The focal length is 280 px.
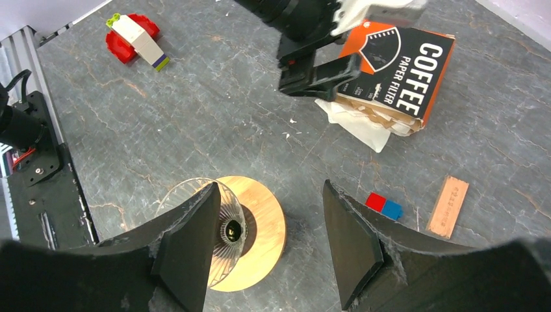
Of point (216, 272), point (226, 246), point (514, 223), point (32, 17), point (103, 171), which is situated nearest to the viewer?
point (216, 272)

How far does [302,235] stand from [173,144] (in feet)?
0.834

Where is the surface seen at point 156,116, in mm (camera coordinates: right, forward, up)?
(-205, 486, 70)

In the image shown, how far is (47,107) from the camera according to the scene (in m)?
0.540

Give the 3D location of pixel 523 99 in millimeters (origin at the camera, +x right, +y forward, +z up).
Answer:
(338, 377, 78)

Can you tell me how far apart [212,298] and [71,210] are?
0.927ft

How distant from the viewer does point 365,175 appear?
38.4 centimetres

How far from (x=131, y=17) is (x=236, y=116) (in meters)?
0.303

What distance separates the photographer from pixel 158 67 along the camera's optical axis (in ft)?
1.694

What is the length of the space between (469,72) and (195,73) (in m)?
0.435

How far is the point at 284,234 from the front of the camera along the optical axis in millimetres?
285

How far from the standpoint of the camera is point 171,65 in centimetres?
51.8

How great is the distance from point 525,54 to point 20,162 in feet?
2.726

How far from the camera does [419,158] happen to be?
37.8cm

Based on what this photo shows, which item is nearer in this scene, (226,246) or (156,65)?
(226,246)

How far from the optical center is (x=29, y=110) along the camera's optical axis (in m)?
0.534

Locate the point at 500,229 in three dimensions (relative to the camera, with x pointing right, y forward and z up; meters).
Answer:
(0.271, 0.332, -0.086)

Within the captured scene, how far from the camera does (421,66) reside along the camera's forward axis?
362mm

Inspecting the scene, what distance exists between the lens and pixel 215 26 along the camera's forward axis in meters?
0.530

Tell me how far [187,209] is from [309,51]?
224 millimetres

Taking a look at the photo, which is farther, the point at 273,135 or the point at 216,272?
the point at 273,135

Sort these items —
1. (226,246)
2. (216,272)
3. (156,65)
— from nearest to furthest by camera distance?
1. (216,272)
2. (226,246)
3. (156,65)

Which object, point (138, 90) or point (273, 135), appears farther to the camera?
point (138, 90)
